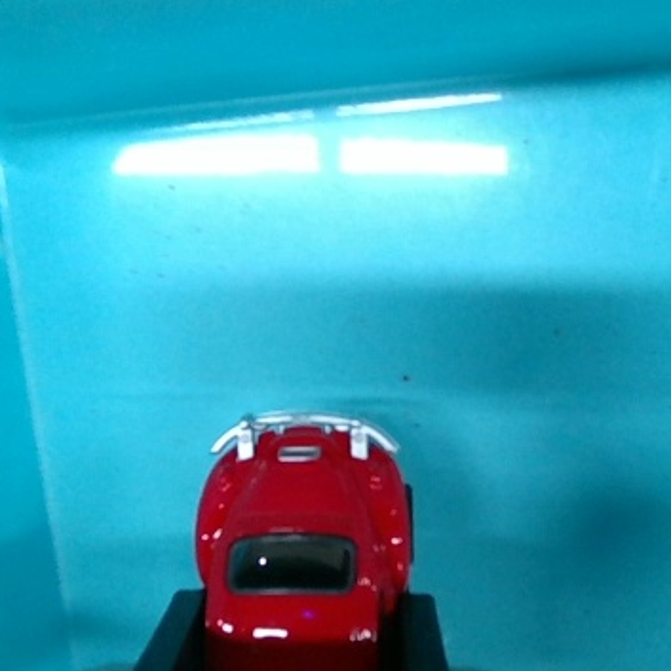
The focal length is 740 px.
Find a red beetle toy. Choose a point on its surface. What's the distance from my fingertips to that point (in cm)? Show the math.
Where the fingertips would meet: at (307, 637), depth ≈ 16.4 cm
Red beetle toy: at (299, 567), depth ≈ 13.7 cm
Ahead = object depth − fingertip depth = 13.7 − 16.4 = -2.7 cm
Right of the fingertips ≈ 0.0 cm
Down from the fingertips ≈ -2.3 cm
Distance = √(ahead² + right² + down²) = √((-2.7)² + 0.0² + (-2.3)²) = 3.5 cm
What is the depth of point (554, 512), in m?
0.20
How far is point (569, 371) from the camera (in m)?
0.20
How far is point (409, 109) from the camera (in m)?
0.18
